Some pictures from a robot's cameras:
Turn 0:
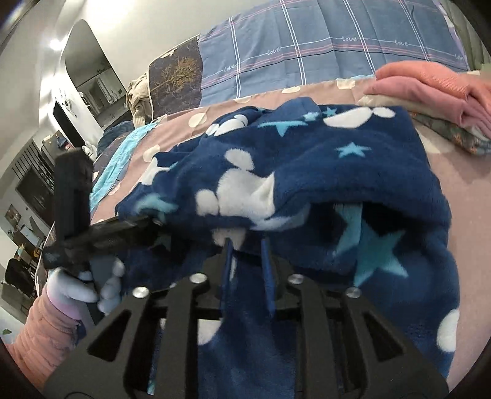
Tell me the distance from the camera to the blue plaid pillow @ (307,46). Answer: Approx. 56.8 centimeters
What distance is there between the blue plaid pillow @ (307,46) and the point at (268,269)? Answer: Approx. 84.4 centimeters
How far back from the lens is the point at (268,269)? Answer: Approx. 8.8 centimeters
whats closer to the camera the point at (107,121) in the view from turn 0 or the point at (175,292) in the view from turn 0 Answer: The point at (175,292) in the view from turn 0
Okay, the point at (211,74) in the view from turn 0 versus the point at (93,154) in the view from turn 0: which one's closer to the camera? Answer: The point at (211,74) in the view from turn 0
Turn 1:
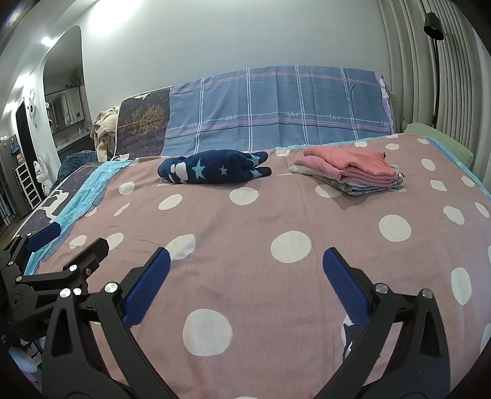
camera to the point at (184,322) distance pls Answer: Approx. 19.7 centimeters
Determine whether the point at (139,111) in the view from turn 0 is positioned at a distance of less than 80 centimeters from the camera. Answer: No
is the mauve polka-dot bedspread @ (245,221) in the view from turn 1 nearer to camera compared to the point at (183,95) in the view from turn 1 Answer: Yes
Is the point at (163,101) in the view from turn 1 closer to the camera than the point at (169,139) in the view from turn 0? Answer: No
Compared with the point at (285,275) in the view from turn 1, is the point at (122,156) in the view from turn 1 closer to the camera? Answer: No
